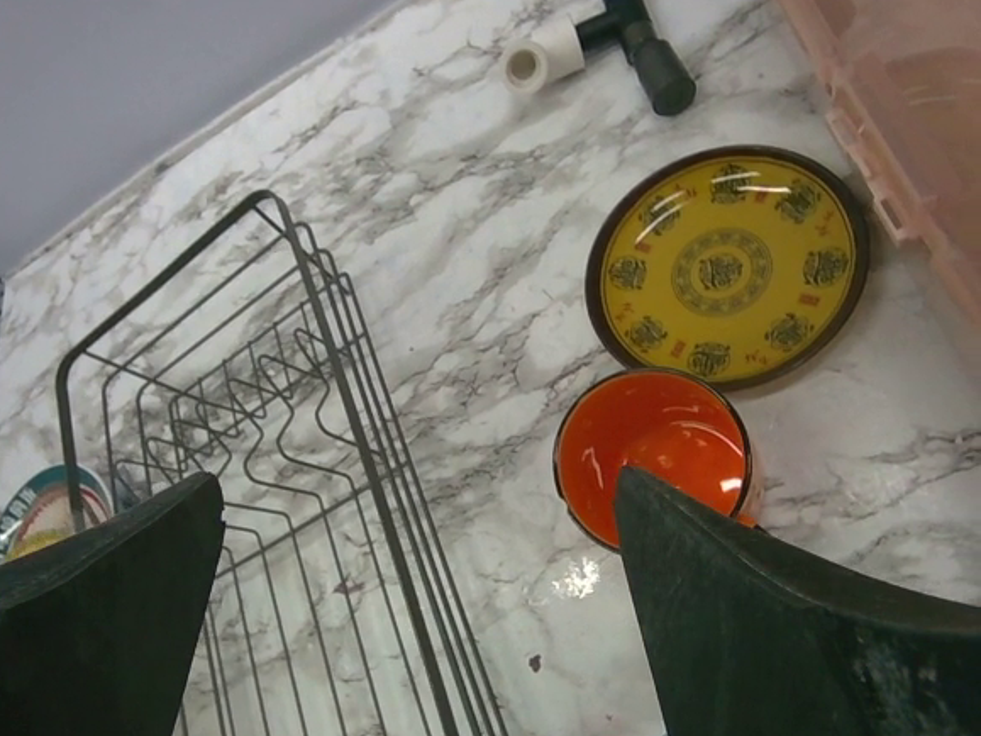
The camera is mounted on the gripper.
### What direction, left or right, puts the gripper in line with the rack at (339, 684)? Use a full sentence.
The rack is positioned to the gripper's left.

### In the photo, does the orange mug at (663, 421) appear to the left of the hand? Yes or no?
no

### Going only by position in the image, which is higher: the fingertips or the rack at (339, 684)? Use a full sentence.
The fingertips are higher in the image.

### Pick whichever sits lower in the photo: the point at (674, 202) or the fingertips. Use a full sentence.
The fingertips are lower in the photo.

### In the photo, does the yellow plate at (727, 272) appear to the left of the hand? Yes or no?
no

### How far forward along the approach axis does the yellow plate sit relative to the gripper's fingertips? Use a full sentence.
The forward distance from the fingertips along the approach axis to the yellow plate is 8.7 inches.

